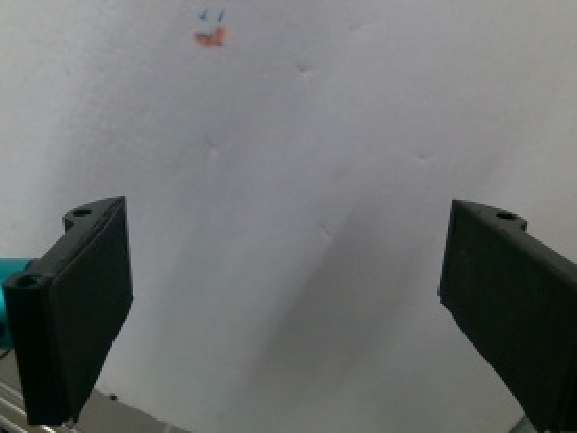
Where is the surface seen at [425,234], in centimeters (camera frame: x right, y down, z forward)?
(4.1, 0.5, 14.1)

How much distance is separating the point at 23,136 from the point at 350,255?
0.376 feet

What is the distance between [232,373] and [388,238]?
71 millimetres

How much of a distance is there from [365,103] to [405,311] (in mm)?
66

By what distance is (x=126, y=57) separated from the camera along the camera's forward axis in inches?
5.24

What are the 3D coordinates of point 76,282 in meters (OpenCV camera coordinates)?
(-0.036, 0.011, 0.072)

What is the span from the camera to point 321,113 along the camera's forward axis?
0.134 metres

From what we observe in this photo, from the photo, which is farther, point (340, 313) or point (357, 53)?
point (340, 313)

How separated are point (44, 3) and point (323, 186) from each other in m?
0.104

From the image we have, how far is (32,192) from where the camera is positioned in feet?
0.479

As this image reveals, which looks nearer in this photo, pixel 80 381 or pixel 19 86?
pixel 80 381

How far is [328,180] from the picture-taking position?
0.139 metres

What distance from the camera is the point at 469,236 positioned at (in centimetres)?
9.7

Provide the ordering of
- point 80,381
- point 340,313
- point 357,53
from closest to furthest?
point 80,381 < point 357,53 < point 340,313

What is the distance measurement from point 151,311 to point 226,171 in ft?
0.185

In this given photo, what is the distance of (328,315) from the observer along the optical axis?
0.491 ft

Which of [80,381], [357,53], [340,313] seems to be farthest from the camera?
[340,313]

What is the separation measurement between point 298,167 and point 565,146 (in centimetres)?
7.4

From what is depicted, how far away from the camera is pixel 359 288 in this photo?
147 millimetres

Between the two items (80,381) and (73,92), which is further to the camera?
(73,92)

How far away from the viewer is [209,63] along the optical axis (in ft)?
0.433

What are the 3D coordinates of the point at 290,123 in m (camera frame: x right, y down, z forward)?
(0.000, -0.028, 0.135)

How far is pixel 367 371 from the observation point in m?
0.154
